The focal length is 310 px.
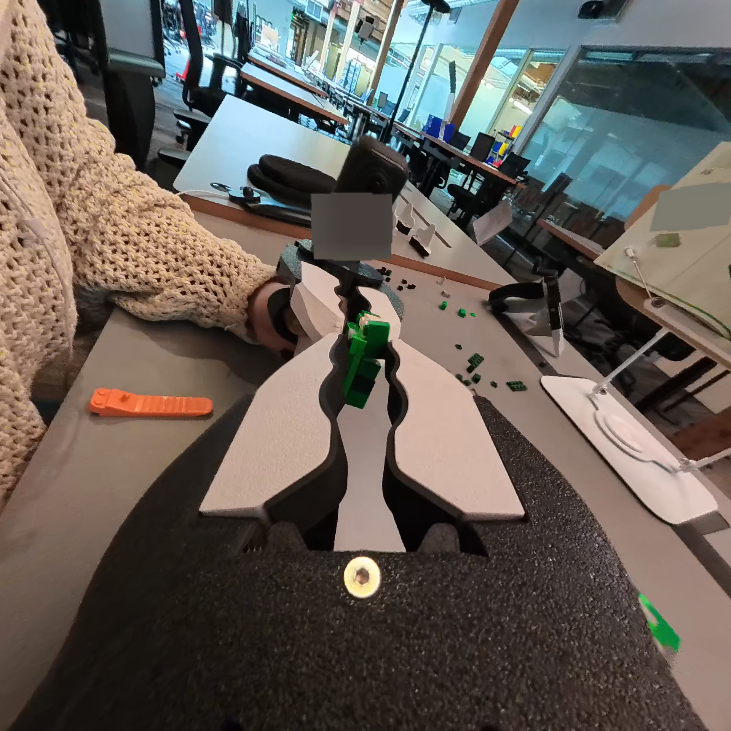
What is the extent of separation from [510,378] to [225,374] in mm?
381

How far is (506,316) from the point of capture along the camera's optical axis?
632 mm

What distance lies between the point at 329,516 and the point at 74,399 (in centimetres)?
19.2

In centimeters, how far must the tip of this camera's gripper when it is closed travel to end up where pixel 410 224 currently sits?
66.3

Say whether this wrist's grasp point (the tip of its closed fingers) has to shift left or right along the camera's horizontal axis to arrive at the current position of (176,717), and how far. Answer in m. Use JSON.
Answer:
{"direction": "left", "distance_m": 0.023}

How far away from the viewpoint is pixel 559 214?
4.471 metres

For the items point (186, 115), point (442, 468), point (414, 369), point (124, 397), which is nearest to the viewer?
point (442, 468)

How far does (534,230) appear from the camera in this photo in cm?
486.0

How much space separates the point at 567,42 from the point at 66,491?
6.919m

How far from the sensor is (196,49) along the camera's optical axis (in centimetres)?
232.7

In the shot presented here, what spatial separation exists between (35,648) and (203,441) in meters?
0.152

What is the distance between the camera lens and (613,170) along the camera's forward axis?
3.887 metres

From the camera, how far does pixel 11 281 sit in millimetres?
164

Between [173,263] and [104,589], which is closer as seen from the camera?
[104,589]

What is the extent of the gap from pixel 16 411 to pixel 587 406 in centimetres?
61.1

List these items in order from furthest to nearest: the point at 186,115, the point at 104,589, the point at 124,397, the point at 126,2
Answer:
1. the point at 186,115
2. the point at 126,2
3. the point at 124,397
4. the point at 104,589

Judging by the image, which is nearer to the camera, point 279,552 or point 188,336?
point 279,552

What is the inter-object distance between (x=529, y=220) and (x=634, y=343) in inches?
150.02

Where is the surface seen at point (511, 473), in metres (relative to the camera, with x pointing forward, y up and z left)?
(0.071, -0.025, -0.034)

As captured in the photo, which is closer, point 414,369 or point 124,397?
point 414,369

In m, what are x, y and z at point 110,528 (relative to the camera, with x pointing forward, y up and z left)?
(0.168, -0.089, 0.140)

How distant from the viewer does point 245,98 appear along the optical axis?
228.2 centimetres

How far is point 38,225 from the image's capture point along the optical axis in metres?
0.174

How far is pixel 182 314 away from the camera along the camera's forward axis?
0.923 feet

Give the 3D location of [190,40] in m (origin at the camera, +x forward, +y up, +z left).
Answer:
(2.269, 2.407, 1.295)

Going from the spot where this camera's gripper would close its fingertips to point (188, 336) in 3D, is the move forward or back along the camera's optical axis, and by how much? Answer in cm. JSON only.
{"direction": "forward", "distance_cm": 14.2}

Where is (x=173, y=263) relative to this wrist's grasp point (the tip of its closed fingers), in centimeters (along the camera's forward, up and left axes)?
(12.2, 7.8, 16.7)
